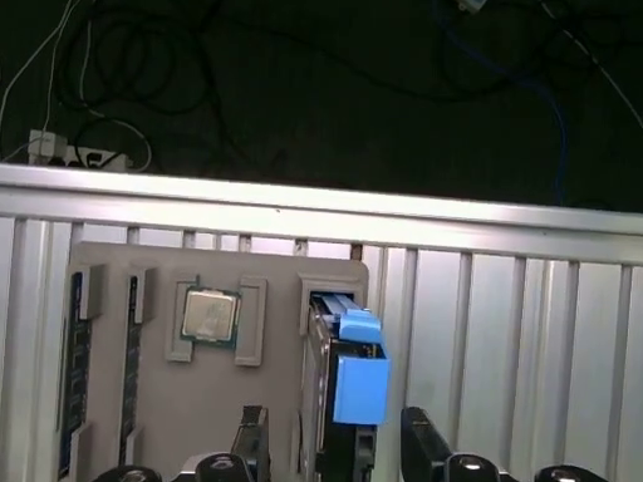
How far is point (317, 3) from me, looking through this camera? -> 45.8 inches
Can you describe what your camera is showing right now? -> A grey holder with a processor chip, two upright circuit boards and a drive with a blue handle sits on a ribbed metal surface, with loose cables in the dark area beyond and black gripper parts at the bottom edge.
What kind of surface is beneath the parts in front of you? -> A ribbed, silvery metal surface
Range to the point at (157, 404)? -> 13.4 inches
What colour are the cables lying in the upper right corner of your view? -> One is blue, one is whitish and others are black.
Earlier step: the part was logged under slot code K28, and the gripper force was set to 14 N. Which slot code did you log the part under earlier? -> The part was logged under slot code K28.
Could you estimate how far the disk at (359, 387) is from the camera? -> 7.7 inches
